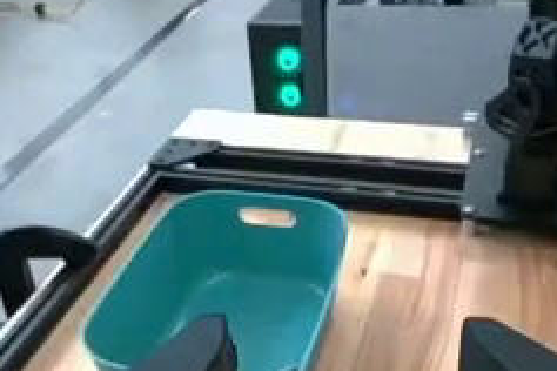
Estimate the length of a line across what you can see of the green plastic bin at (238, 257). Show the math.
Physical size ≈ 15.7 cm
Edges: (118, 275), (317, 338)
Size in pixels = √((317 − 118)² + (338 − 275)²) = 209 px
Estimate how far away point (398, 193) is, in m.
0.735
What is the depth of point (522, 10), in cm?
154.9
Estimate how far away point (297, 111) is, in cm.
241.8
